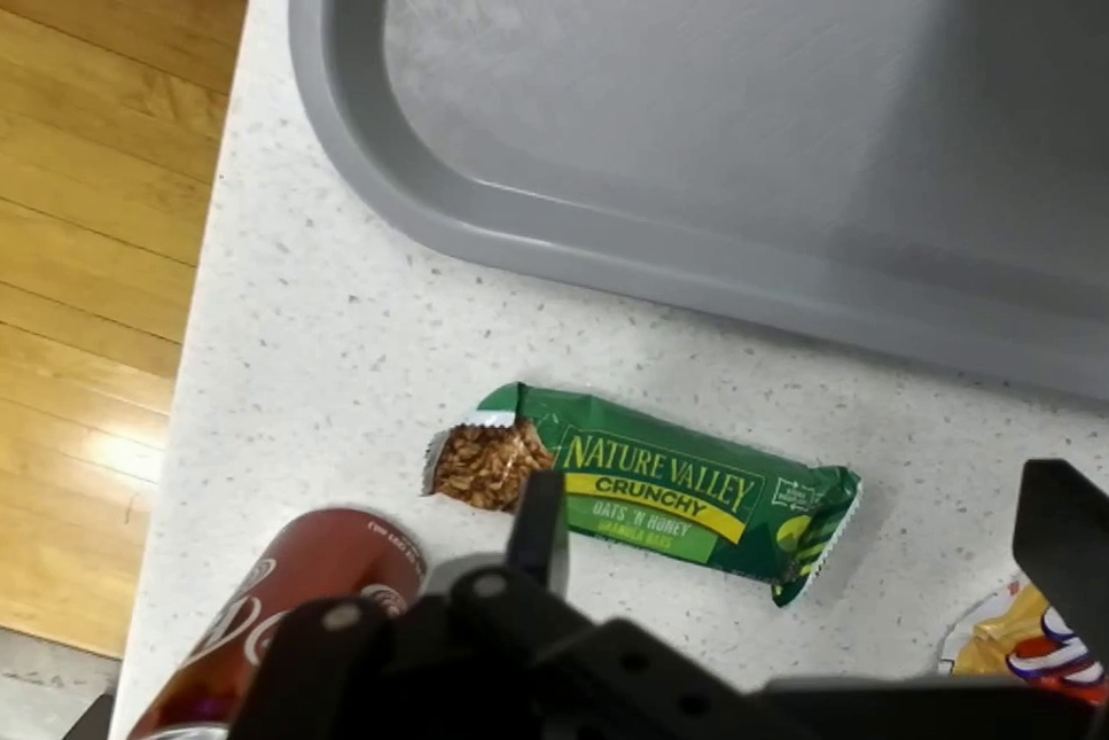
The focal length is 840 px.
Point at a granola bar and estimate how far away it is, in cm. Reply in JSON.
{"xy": [686, 488], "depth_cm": 26.4}
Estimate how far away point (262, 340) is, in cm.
26.9
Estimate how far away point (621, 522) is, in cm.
26.8
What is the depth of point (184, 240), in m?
1.122
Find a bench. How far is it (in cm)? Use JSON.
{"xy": [273, 378], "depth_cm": 27.4}
